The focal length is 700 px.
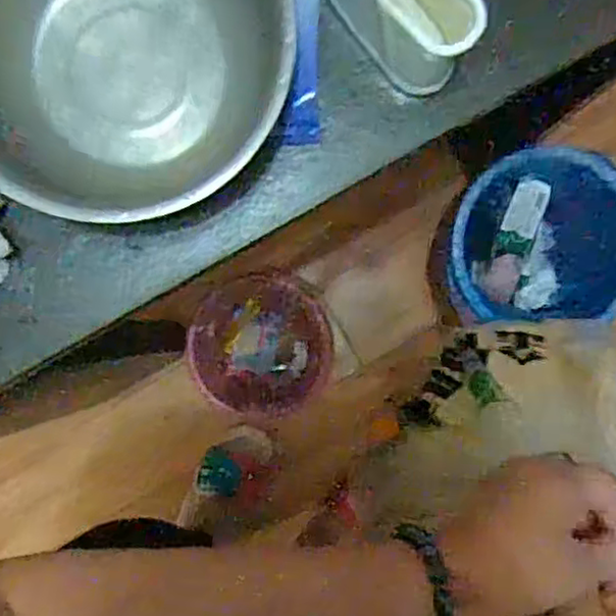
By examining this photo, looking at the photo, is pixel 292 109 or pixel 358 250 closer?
pixel 292 109

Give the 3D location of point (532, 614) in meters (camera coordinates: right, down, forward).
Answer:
(0.131, 0.178, 0.386)

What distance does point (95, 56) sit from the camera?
46.6 cm

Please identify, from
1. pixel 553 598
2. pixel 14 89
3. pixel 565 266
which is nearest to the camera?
pixel 553 598

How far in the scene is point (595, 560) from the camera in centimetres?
37.8

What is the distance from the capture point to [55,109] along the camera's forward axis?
45.8 centimetres

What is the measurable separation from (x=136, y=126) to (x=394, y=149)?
0.171 metres

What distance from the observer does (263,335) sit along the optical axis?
46.99 inches

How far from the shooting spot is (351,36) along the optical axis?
1.586 feet

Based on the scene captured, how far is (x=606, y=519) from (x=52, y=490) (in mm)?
1108

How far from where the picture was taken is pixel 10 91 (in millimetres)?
448

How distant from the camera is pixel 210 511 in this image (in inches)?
45.90

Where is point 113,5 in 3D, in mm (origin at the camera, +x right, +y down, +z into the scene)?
(-122, -188, 467)

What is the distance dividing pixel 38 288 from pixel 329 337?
2.460 feet

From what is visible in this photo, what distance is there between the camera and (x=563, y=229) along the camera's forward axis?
3.709 ft

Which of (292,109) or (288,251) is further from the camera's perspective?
(288,251)

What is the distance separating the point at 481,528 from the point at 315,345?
0.802m

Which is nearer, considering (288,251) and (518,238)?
(518,238)

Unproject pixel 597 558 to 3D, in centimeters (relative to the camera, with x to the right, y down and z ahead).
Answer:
(16.4, 14.2, 37.8)

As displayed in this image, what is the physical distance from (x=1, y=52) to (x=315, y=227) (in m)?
0.773

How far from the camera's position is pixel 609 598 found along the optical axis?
1.213 feet

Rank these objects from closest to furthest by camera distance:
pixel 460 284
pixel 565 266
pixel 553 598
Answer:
1. pixel 553 598
2. pixel 460 284
3. pixel 565 266

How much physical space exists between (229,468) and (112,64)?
2.735 feet
